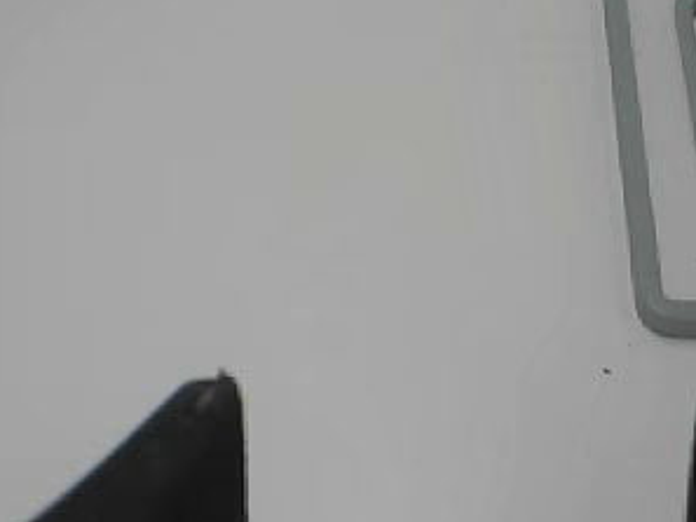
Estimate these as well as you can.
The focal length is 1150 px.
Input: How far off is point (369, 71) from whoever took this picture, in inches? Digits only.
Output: 18.1
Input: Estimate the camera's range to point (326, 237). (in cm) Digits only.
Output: 41.4
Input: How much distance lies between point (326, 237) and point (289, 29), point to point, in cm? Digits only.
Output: 10.9
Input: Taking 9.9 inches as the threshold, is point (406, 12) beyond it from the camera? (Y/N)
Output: Y
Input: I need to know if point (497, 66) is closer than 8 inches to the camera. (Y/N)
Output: N
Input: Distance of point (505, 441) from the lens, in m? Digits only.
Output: 0.365
